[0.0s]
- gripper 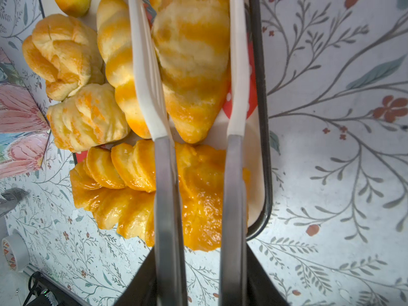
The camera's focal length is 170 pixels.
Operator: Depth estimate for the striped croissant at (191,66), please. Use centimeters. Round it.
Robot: I'd say 12 cm.
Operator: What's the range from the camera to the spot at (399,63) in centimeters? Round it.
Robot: Estimated at 10 cm.
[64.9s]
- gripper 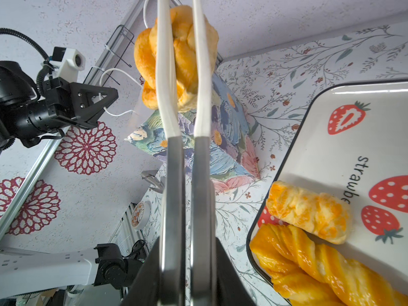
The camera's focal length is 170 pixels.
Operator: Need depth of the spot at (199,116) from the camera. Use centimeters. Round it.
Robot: 8 cm or so.
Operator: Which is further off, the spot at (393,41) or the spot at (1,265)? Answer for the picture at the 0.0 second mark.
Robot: My answer is the spot at (1,265).
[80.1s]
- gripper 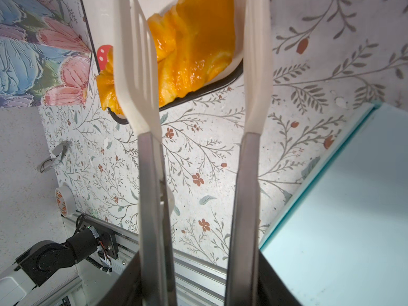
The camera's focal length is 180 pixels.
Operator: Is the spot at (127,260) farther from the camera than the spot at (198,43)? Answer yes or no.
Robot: Yes.
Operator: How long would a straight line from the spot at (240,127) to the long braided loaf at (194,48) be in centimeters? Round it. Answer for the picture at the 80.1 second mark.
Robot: Around 9 cm, point to point.
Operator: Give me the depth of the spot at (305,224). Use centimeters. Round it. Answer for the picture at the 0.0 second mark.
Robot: Roughly 14 cm from the viewpoint.
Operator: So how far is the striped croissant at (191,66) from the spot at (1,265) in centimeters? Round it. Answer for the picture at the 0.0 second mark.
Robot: They're about 87 cm apart.
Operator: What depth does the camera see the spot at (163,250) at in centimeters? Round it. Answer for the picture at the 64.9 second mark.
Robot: 6 cm.
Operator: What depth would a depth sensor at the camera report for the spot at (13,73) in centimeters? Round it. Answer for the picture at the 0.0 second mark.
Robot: That's 30 cm.
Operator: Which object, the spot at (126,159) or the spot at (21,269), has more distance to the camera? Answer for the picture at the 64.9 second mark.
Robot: The spot at (126,159) sits farther back.
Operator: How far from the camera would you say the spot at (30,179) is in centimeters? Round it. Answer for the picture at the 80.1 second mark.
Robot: Roughly 61 cm from the viewpoint.
